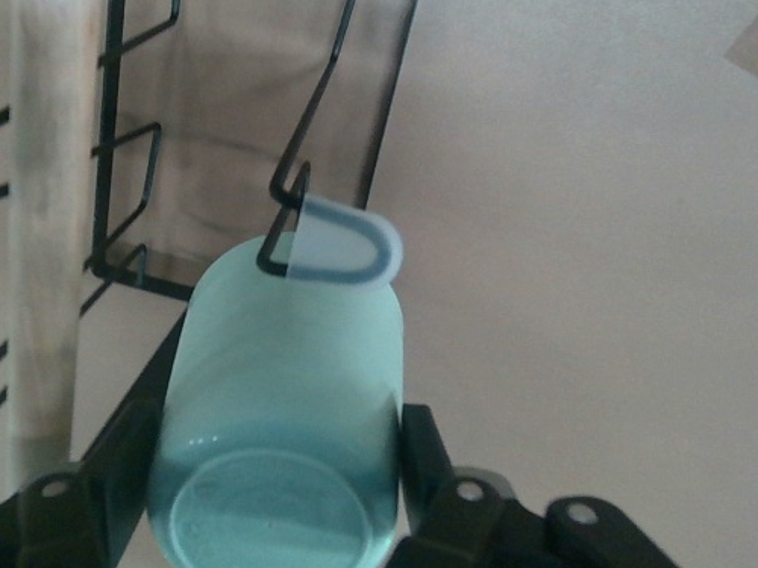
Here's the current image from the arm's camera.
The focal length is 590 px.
1. How far is the green cup at <276, 415> from where the fingertips are, in inches? Number only.
1.6
